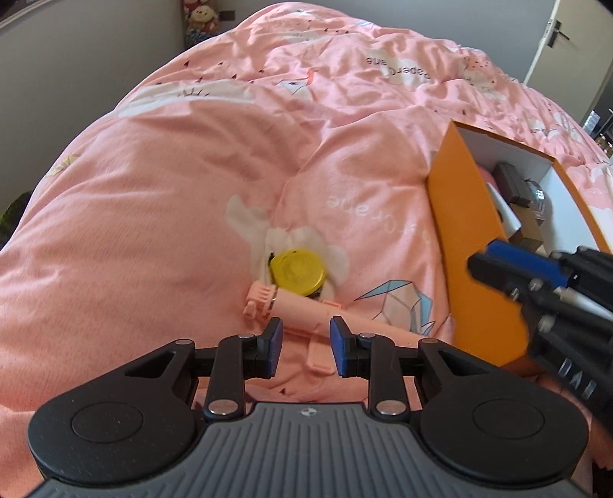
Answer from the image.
yellow lid position in the image - x=297, y=272
pink duvet position in the image - x=161, y=215
